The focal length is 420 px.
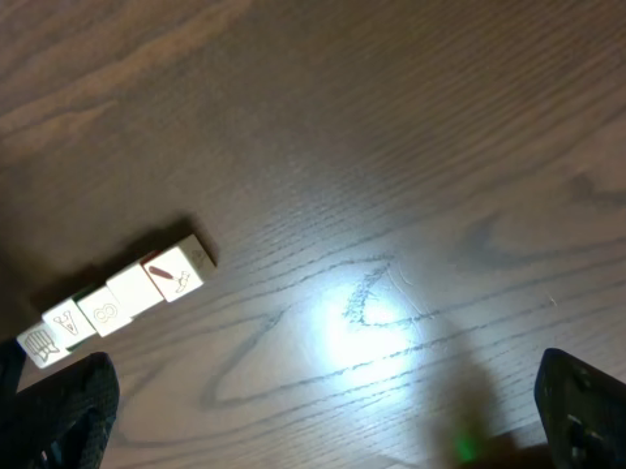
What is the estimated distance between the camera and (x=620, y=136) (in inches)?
9.85

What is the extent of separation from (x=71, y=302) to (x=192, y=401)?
12.2 centimetres

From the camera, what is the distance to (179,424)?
0.347m

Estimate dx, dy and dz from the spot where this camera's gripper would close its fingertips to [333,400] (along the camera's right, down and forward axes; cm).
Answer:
(1.5, 9.3, 23.0)

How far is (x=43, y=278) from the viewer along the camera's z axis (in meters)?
0.322

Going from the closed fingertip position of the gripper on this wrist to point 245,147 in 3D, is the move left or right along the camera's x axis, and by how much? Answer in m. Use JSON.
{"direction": "left", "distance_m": 0.045}

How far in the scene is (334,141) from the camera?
0.270 meters

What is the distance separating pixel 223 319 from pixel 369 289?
0.110m

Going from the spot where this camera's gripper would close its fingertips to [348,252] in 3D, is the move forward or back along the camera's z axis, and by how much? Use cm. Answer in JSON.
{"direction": "forward", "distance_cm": 19.5}

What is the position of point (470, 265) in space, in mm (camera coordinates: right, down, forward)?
(106, 21, 282)

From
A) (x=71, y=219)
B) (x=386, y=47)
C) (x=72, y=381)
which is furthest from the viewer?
(x=71, y=219)

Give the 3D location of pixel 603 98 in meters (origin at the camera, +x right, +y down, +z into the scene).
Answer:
(0.172, -0.081, 0.246)

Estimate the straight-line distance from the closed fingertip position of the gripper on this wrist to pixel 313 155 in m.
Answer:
0.199

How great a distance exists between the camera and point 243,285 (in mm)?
306

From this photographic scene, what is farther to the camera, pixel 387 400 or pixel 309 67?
pixel 387 400

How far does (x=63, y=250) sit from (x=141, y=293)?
0.082 meters

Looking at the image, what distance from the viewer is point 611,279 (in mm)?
275

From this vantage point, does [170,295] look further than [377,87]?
Yes

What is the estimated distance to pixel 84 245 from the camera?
311 millimetres

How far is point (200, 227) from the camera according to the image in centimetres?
29.7

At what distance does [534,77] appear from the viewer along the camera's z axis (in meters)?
0.247

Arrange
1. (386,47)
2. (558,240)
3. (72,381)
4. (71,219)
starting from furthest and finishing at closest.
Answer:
(71,219) → (558,240) → (386,47) → (72,381)

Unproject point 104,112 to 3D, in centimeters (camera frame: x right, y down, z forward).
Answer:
(-13.8, -8.1, 28.2)

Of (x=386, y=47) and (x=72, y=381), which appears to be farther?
(x=386, y=47)

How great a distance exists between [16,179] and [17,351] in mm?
125

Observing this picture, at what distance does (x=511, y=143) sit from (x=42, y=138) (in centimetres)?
31.2

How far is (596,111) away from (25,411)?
299 mm
